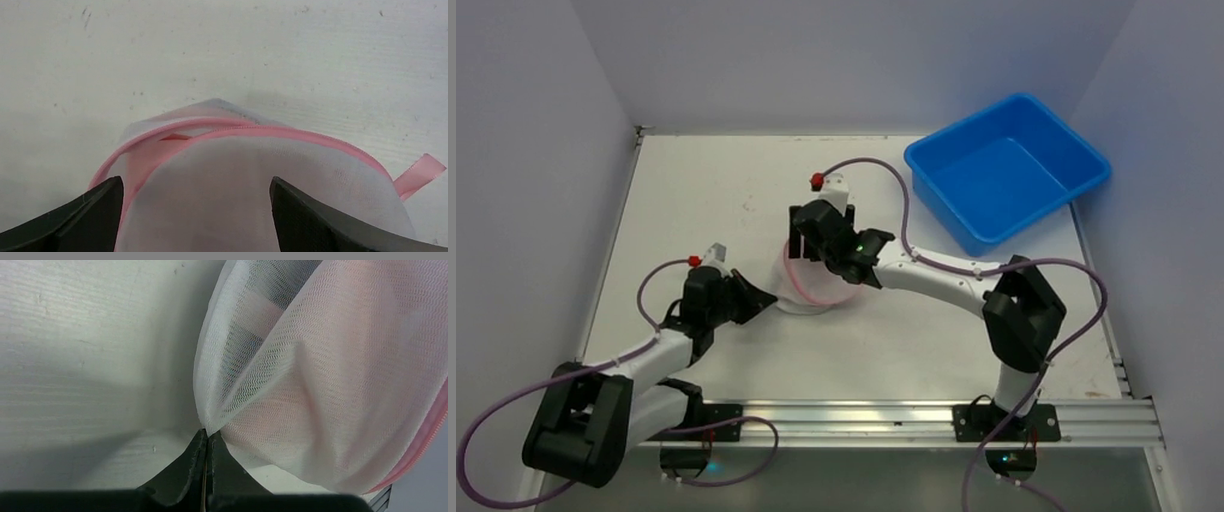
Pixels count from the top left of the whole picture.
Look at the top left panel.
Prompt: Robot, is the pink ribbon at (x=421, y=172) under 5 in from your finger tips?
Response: no

